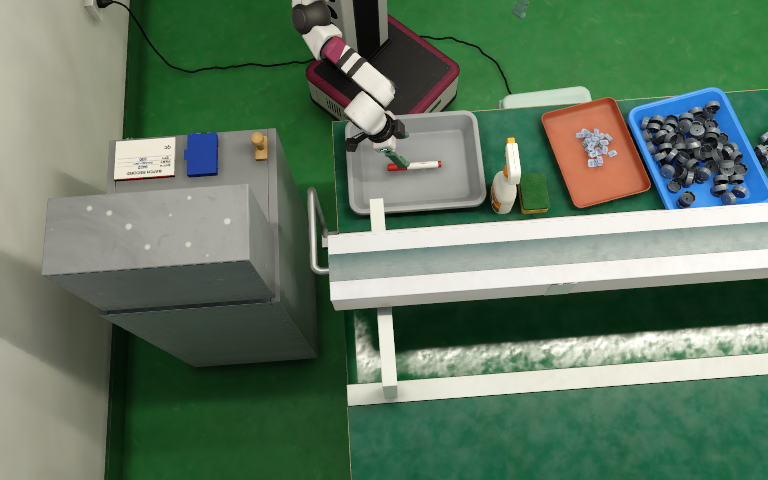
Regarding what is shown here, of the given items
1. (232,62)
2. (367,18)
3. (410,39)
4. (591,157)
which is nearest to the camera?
(591,157)

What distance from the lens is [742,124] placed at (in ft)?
5.92

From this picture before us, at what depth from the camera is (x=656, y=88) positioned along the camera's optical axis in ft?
8.82

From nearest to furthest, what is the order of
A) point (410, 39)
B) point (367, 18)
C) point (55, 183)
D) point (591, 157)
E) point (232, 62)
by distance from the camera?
1. point (591, 157)
2. point (55, 183)
3. point (367, 18)
4. point (410, 39)
5. point (232, 62)

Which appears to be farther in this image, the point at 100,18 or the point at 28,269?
the point at 100,18

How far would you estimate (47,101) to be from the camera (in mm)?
1978

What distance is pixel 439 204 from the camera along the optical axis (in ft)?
5.60

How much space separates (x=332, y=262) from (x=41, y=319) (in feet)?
3.10

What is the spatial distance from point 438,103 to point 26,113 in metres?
1.31

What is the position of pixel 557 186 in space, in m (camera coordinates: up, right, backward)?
(0.133, 0.433, -1.761)

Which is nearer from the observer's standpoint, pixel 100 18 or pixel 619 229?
pixel 619 229

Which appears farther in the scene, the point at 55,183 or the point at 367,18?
the point at 367,18

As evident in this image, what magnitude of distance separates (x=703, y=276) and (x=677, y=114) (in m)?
0.59

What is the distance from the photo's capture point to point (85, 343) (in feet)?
6.91

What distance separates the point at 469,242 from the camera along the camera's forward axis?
4.533ft

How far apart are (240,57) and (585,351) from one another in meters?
1.82

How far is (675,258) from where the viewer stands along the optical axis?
1362 mm

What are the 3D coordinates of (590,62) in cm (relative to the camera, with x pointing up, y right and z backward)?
(68.6, 79.9, -273.1)

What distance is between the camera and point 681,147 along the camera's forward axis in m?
1.74

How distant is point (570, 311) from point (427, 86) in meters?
1.08

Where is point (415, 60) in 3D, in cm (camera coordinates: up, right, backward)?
(62.9, 11.0, -247.3)

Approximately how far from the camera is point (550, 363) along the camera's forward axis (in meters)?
1.62

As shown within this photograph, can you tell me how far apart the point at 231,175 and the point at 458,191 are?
0.56 metres
